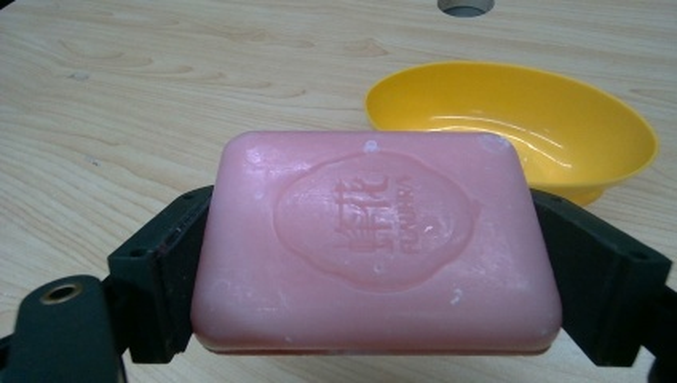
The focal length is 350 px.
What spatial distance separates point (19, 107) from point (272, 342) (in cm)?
38.7

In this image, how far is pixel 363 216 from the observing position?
0.07m

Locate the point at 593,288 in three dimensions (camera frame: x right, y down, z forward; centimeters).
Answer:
(5.0, 1.9, 6.8)

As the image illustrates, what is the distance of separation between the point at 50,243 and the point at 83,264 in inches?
1.37

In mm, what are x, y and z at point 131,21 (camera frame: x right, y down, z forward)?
(-225, -185, 375)

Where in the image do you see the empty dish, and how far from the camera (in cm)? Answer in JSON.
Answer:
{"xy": [518, 120], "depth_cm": 19.6}

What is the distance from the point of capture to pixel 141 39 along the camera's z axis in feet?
1.16

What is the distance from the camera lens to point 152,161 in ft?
0.83

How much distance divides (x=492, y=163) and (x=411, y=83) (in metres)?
0.13

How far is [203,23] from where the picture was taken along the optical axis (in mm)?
355

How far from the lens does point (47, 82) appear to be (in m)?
0.33

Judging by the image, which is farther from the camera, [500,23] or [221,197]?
[500,23]

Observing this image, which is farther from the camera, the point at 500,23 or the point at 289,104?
the point at 500,23

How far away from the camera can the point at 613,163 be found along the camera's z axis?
158 millimetres

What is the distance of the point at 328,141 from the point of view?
0.270 feet

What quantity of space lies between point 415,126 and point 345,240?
0.14 m

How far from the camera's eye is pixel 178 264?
0.07m
